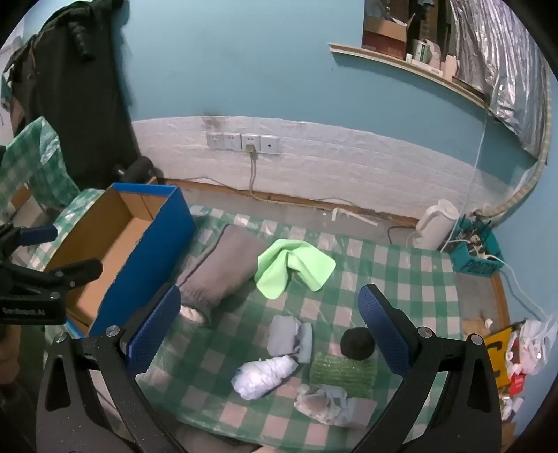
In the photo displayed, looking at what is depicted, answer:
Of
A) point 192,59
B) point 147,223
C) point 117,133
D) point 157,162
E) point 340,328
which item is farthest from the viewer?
point 157,162

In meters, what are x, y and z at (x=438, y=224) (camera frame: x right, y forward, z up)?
(0.698, 0.691, 0.005)

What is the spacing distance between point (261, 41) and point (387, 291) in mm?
836

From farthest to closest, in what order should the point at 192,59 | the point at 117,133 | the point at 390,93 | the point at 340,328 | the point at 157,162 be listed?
the point at 157,162 → the point at 117,133 → the point at 192,59 → the point at 390,93 → the point at 340,328

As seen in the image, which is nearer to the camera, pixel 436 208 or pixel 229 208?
pixel 436 208

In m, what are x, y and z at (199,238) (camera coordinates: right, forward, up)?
(-0.140, 0.413, -0.025)

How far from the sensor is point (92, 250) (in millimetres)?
371

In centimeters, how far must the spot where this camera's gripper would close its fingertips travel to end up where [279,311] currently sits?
23.7

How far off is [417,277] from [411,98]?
631mm

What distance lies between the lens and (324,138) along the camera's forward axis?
782 millimetres

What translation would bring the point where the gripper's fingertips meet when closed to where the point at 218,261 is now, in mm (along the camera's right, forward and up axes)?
(-83, 208, -20)

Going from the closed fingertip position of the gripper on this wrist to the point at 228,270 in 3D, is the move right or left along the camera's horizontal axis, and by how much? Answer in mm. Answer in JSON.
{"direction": "left", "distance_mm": 64}

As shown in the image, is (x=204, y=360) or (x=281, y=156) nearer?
(x=204, y=360)

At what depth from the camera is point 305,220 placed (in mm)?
978

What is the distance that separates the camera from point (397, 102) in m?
0.583

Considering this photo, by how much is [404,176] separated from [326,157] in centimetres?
35.8

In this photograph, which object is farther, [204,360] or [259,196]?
[259,196]

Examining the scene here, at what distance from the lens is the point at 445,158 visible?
64.9cm

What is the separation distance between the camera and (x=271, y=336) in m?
0.283

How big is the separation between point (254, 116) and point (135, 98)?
65.9 centimetres

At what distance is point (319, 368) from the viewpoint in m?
0.267

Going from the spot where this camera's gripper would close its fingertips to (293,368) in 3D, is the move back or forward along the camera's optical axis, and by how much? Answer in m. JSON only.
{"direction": "forward", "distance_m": 0.121}

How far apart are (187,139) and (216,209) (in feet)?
2.219

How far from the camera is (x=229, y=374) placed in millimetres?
260

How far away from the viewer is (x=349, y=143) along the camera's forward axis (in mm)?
764

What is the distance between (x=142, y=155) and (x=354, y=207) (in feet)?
3.810

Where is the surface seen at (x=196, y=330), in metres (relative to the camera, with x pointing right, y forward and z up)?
(-0.117, 0.303, -0.168)
